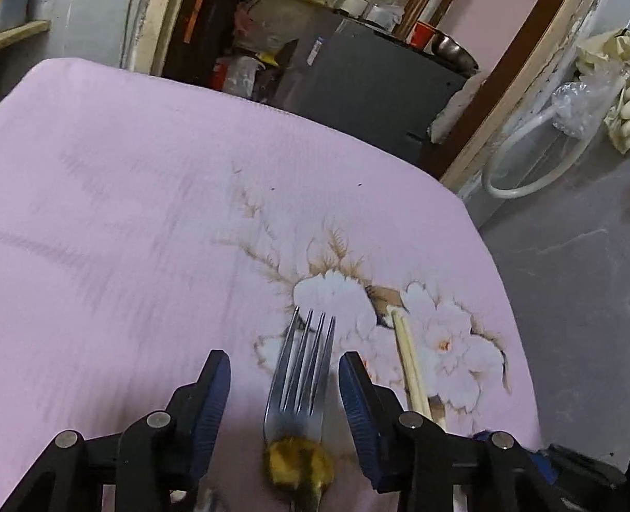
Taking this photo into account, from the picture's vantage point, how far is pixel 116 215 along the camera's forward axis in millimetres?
140

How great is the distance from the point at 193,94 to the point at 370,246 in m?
0.20

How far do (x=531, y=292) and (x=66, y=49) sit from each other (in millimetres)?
1042

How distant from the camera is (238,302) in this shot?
143 mm

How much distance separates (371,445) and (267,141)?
22.5 centimetres

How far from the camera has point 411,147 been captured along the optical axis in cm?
100.6

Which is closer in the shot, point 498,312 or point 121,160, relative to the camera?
point 121,160

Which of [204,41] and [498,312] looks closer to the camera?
[498,312]

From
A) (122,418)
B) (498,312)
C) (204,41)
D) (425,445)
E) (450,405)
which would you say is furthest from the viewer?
(204,41)

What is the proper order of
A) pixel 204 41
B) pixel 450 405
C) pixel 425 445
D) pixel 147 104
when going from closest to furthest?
pixel 425 445 < pixel 450 405 < pixel 147 104 < pixel 204 41

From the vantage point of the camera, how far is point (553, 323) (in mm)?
473

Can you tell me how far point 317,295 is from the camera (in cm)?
16.8

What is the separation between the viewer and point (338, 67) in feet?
2.63

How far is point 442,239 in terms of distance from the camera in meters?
0.27

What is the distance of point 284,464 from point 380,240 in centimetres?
16.4

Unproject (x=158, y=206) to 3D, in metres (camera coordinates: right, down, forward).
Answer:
(-0.084, -0.028, 0.156)

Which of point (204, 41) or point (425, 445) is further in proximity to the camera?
point (204, 41)

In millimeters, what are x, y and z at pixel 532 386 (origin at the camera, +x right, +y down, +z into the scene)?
(187, 104, 207)

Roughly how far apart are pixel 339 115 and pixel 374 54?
0.23 meters

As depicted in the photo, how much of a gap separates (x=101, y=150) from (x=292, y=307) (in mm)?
153

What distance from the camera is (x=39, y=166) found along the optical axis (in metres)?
0.13

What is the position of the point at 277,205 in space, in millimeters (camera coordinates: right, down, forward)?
(-24, -33, 201)

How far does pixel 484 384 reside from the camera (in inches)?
7.03
